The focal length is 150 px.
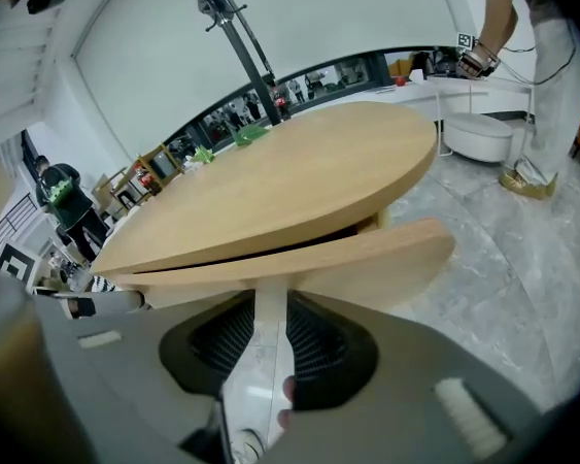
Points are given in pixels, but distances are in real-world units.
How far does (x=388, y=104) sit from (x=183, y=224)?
340mm

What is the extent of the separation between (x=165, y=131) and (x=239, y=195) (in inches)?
61.14

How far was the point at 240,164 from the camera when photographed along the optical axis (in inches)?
8.79

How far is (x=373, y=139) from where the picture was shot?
0.115 m

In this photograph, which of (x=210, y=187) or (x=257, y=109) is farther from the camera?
(x=257, y=109)

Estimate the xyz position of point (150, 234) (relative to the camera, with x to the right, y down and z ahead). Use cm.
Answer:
(-19.9, 1.0, 17.6)

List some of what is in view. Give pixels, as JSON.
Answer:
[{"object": "drawer", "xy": [359, 261]}]

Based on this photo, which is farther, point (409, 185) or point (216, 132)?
point (216, 132)

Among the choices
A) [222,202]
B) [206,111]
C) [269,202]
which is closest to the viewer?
[269,202]

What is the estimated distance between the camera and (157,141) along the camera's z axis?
99.5 cm

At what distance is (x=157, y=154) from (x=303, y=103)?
1161 mm

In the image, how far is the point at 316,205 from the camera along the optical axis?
0.087m

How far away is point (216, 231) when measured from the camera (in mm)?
109

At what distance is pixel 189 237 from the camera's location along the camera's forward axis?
121 mm

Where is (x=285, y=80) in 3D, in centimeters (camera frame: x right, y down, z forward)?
(-0.3, -105.5, 80.2)

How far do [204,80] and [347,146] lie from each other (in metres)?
1.330

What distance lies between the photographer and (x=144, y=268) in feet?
0.420

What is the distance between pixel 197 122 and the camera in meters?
0.983
